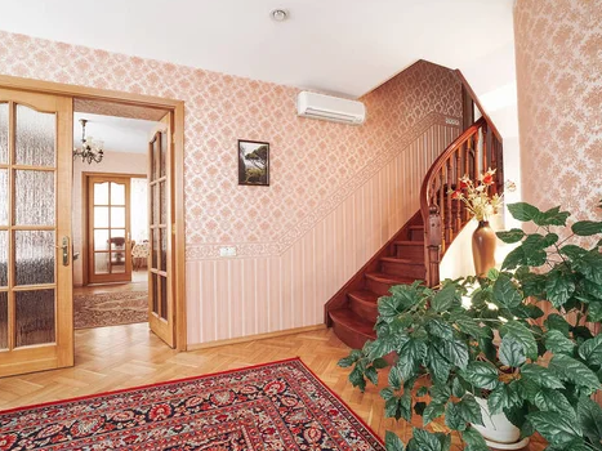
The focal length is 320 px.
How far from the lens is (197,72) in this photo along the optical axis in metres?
3.09

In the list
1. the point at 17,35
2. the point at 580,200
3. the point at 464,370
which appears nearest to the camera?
the point at 464,370

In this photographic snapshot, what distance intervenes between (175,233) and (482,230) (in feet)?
9.18

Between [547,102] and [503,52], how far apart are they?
1.33m

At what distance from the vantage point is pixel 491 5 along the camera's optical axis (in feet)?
7.27

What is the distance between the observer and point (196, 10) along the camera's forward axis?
2.29m

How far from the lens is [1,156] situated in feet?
8.40

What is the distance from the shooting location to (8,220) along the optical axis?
2.54 meters

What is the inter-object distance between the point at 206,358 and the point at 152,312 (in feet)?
3.99

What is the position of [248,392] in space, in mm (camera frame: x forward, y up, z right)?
(2171, -1148, -360)

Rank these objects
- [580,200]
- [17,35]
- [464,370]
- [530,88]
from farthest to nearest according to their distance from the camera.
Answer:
[17,35], [530,88], [580,200], [464,370]

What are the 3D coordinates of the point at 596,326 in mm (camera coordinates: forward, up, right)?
(1416, -461, 1343)

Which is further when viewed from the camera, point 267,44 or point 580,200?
point 267,44

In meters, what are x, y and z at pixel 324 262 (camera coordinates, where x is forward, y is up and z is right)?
(3.68, -0.43, 0.27)

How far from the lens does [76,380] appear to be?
2431mm

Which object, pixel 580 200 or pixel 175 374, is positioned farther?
pixel 175 374

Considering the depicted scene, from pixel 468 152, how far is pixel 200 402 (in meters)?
3.37

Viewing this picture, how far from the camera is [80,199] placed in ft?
22.5

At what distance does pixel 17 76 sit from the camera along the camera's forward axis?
2510mm

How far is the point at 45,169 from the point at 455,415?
3262 mm

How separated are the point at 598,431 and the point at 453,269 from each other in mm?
2315

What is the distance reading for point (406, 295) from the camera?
1186 mm
